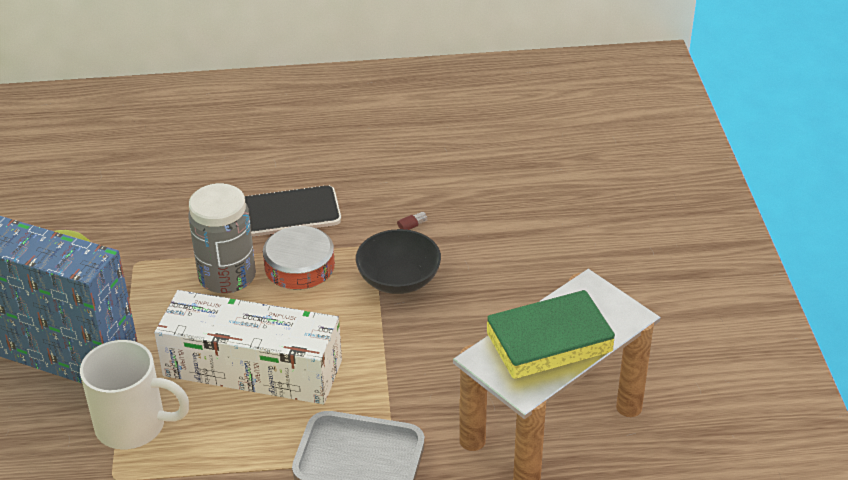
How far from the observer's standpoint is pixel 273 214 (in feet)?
5.74

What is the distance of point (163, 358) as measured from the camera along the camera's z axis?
1.53m

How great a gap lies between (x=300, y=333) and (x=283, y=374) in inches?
1.89

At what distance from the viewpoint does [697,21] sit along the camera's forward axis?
3.33 metres

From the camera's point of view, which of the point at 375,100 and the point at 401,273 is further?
the point at 375,100

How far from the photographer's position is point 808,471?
1.44 m

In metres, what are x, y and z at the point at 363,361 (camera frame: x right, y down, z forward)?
(-0.068, 0.137, 1.565)

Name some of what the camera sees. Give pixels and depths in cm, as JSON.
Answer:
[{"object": "mug", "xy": [131, 405], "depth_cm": 143.2}, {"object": "sponge", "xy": [550, 333], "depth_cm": 137.6}]

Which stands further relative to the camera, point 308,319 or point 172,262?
point 172,262

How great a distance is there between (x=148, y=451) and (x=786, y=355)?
715 mm

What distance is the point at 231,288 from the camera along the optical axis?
1640 mm

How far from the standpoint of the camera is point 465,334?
1.60 m

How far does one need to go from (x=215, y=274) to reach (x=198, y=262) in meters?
0.03

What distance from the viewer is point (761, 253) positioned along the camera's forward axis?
1698 millimetres

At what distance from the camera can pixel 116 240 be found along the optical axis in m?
1.73

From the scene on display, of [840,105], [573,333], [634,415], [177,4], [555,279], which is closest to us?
[573,333]

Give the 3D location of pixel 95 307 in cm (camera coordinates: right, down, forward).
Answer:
(-34.3, 7.0, 144.7)

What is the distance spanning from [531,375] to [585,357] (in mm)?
58
